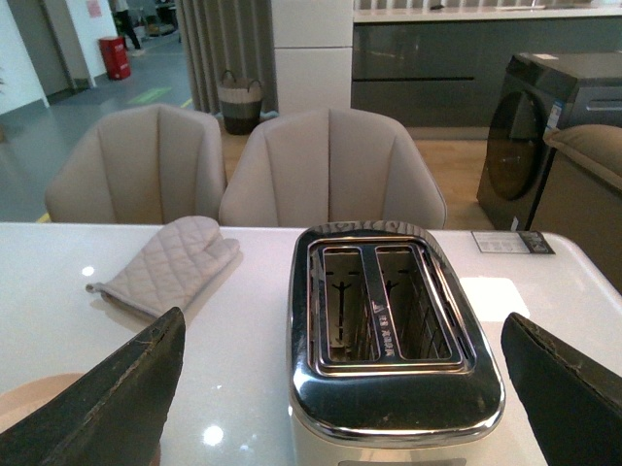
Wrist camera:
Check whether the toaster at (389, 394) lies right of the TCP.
yes
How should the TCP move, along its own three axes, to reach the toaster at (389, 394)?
right 0.044 m, down 0.150 m, forward 0.094 m
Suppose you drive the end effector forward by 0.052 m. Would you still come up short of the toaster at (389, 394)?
yes
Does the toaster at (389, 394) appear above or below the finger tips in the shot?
below
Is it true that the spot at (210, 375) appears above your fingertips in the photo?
no
